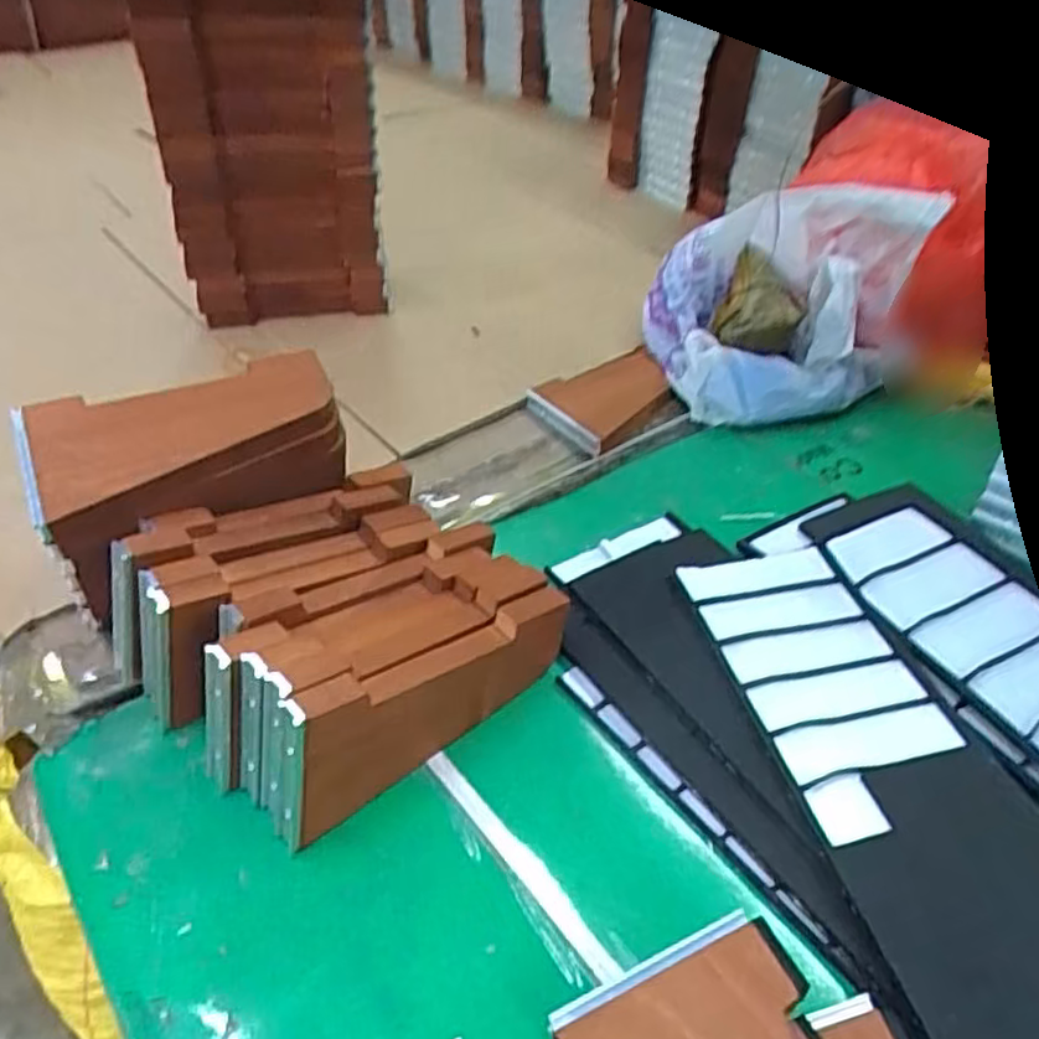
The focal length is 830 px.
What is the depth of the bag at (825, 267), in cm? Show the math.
Edge pixels: (691, 416), (947, 196)
Actual size ≈ 25.4 cm
Size in pixels = √((947 − 691)² + (416 − 196)²) = 338 px
Depth = focal length × actual size / size in pixels = 830 × 25.4 / 338 = 62.4 cm
